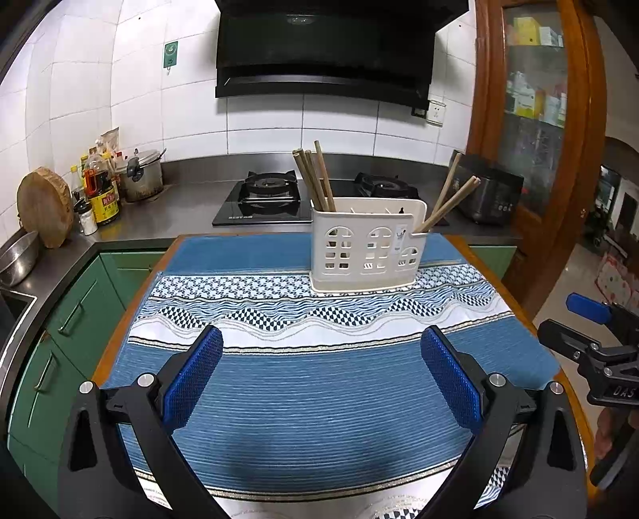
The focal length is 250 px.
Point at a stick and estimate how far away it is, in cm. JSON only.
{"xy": [473, 181], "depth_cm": 28.8}
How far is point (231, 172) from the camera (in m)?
0.985
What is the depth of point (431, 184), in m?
1.117
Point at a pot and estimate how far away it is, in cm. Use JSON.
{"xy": [140, 181], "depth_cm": 75.3}
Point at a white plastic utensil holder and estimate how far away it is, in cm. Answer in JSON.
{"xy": [367, 246], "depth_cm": 36.3}
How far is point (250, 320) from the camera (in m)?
0.339
